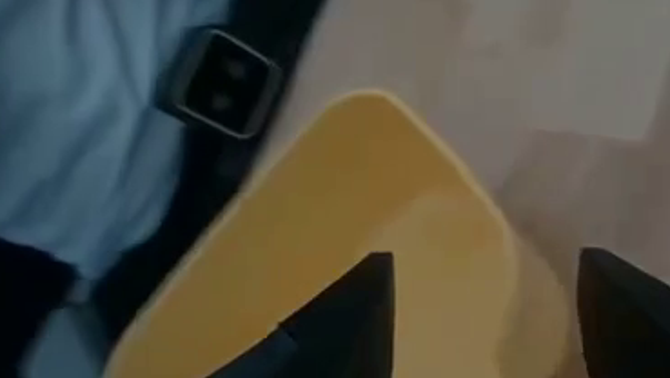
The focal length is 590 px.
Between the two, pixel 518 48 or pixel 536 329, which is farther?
pixel 518 48

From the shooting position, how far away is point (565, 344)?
6.75 inches

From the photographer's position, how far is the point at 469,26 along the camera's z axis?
0.804 ft

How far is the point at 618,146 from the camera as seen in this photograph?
180mm

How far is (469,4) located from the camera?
0.250 meters

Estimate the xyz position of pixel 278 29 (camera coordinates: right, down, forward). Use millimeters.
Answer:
(-29, -86, 326)

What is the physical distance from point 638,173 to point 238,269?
0.147m

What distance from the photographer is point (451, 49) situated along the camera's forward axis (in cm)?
24.8

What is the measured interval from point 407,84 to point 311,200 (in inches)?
2.83

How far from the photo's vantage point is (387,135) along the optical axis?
0.693ft

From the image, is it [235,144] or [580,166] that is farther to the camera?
[235,144]

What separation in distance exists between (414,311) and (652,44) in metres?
0.123

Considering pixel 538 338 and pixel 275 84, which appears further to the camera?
pixel 275 84

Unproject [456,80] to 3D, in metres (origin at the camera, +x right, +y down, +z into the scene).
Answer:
(0.050, -0.045, 0.239)

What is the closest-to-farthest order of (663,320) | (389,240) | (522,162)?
(663,320) → (522,162) → (389,240)

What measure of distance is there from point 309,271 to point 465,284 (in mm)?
68

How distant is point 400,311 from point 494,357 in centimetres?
4.4

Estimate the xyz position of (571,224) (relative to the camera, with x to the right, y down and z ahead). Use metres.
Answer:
(0.076, 0.011, 0.183)

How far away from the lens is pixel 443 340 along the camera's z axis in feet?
0.657

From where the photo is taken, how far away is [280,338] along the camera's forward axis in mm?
75

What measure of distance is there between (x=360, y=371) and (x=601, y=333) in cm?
3.8

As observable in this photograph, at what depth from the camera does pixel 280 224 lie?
22.9cm

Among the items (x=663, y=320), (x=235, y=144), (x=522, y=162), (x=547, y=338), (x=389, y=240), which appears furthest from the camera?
(x=235, y=144)
